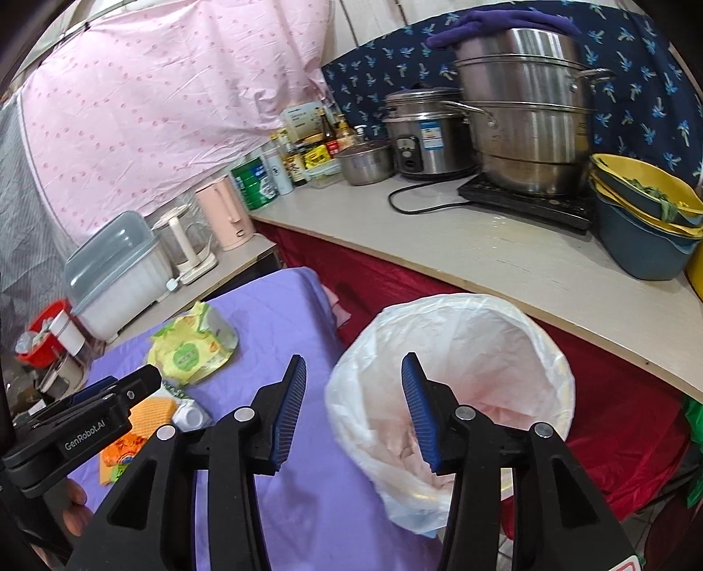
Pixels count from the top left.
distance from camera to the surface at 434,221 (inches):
19.6
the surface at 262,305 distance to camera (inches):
19.7
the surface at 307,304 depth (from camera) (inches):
18.6
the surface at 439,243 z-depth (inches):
17.1
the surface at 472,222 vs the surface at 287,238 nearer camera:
surface at 472,222
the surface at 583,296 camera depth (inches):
10.2
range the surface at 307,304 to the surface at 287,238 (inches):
21.9
